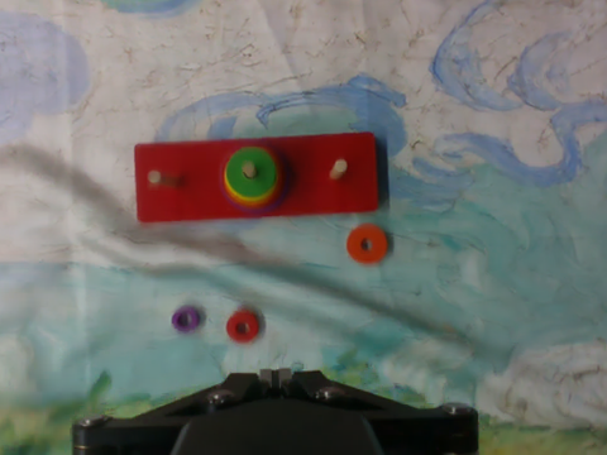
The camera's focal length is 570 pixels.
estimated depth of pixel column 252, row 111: 429 millimetres
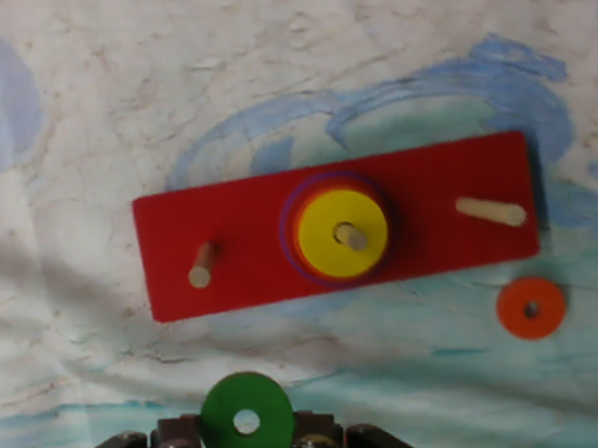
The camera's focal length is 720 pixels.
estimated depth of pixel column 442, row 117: 338 millimetres
